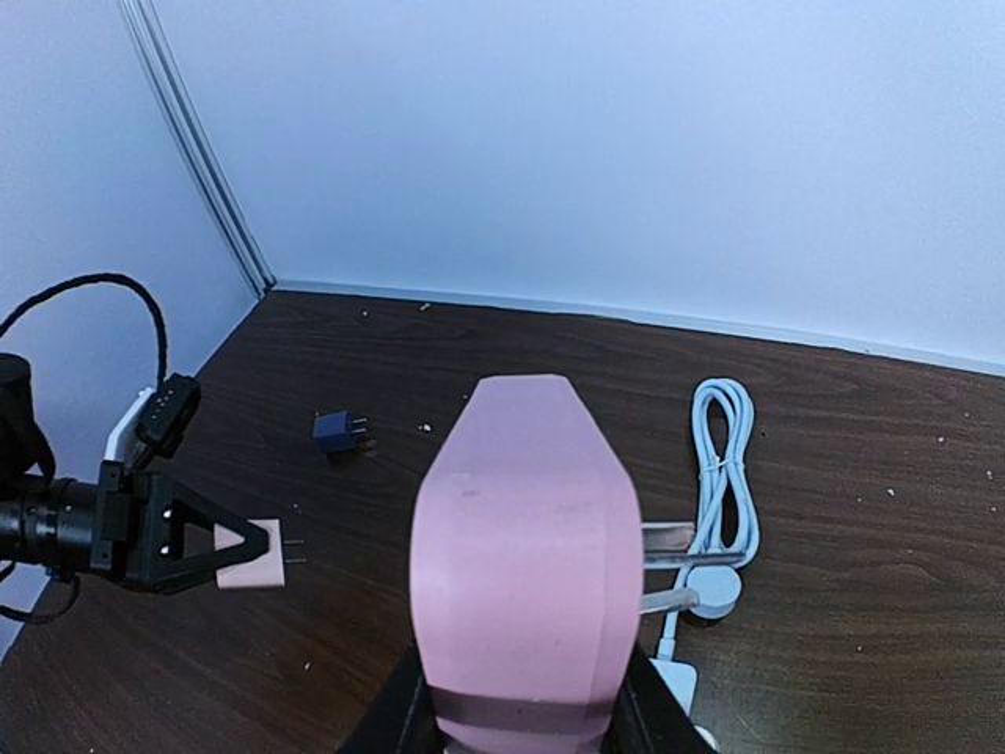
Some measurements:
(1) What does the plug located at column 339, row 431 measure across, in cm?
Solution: approx. 4.9 centimetres
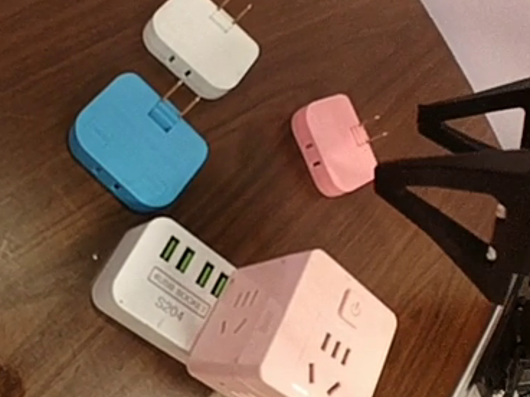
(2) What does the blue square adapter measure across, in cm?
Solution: approx. 6.4 centimetres
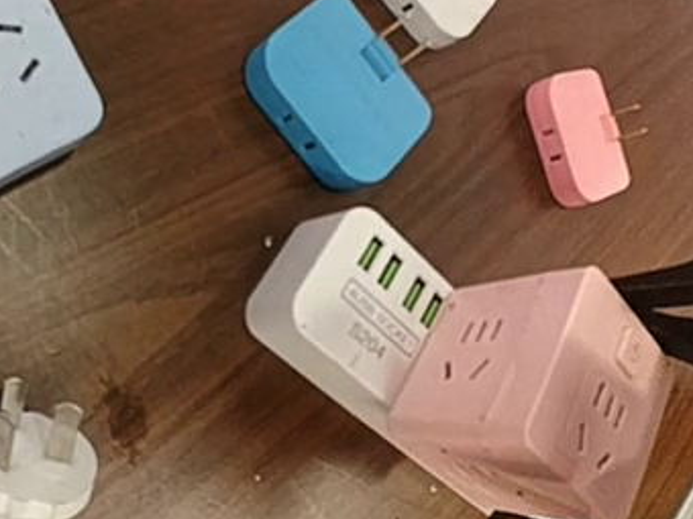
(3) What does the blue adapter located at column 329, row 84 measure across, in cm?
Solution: approx. 6.4 centimetres
